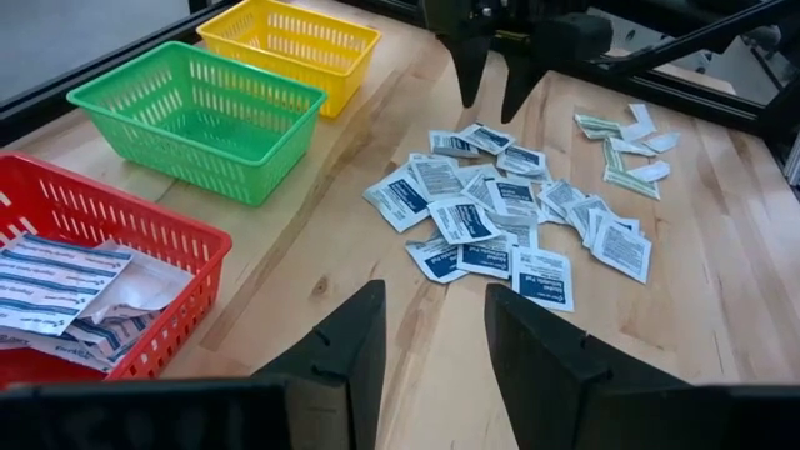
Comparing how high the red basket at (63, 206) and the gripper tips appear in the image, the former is higher.
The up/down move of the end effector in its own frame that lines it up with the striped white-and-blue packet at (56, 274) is 0.044 m down.
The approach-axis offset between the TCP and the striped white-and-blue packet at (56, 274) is 0.101 m.
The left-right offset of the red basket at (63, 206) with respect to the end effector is 0.223 m left.
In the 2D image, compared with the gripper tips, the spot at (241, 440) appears lower.
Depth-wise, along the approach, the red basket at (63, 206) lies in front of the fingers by 0.142 m.
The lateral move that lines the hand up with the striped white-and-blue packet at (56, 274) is 0.201 m left.
